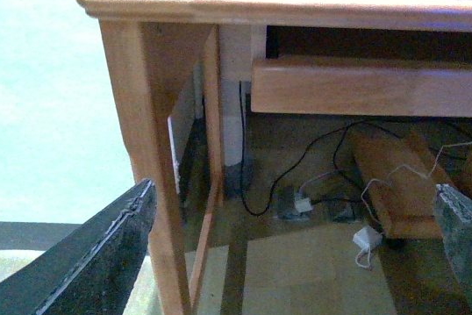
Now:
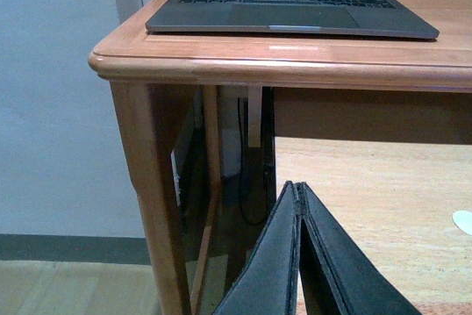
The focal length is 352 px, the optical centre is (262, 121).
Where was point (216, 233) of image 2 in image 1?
[216, 224]
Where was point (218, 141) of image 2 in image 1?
[219, 127]
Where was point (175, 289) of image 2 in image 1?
[171, 269]
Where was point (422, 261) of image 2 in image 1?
hidden
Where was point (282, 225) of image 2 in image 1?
on the gripper
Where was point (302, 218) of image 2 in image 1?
on the gripper
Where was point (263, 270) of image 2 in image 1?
on the gripper
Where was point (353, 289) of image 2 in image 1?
on the gripper
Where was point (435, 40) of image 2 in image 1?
out of view
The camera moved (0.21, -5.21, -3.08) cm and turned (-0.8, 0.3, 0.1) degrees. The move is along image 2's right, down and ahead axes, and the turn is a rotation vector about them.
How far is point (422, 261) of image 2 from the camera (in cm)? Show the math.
Same point in image 1: hidden, so can't triangulate
Depth by eye ≈ 22.8 cm
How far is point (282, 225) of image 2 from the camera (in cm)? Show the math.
Same point in image 1: it moves with the camera, so can't triangulate
Depth by eye ≈ 7.9 cm
